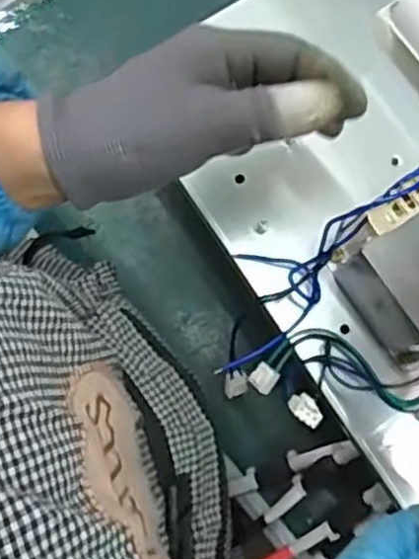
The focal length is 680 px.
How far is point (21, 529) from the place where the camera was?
0.216 meters

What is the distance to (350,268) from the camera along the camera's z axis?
410 millimetres

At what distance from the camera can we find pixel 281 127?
0.925 ft

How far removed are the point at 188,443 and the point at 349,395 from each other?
0.096m

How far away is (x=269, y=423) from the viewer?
507 mm

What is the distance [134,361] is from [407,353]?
0.522 feet

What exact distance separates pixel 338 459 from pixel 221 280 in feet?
0.506

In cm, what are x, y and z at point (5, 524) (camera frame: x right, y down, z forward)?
(-5.9, 7.0, 21.3)

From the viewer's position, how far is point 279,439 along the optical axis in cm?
50.4

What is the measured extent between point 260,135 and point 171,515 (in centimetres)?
20.2

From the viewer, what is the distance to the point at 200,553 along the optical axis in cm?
40.6

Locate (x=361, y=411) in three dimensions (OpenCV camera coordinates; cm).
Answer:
(8.7, 7.3, 39.7)

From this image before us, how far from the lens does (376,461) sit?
396 millimetres

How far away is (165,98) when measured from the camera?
277 millimetres

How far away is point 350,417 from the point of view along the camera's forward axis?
0.400 m

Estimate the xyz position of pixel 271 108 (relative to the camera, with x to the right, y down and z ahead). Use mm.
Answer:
(26, -72, 278)

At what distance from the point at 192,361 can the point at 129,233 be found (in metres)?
0.109
